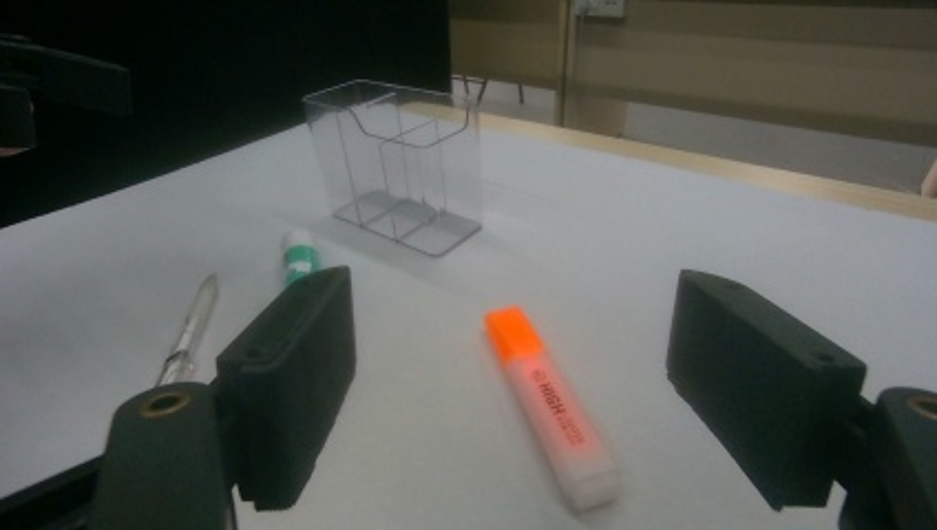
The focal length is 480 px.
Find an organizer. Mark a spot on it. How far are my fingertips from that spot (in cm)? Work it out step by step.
Where the fingertips would meet: at (505, 293), depth ~ 11.2 cm
Organizer: at (418, 193), depth ~ 34.2 cm
Forward = object depth - fingertip depth = 34.2 - 11.2 = 23.0 cm
Right of the fingertips ~ -4.4 cm
Down from the fingertips ~ -5.8 cm
Distance = sqrt(forward**2 + right**2 + down**2) = sqrt(23.0**2 + (-4.4)**2 + (-5.8)**2) = 24.1 cm
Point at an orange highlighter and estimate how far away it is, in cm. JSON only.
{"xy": [584, 467], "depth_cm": 19.7}
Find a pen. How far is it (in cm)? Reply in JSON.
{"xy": [180, 365], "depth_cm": 26.9}
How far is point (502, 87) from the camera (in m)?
2.80
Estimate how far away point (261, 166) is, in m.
0.52
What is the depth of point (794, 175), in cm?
48.2
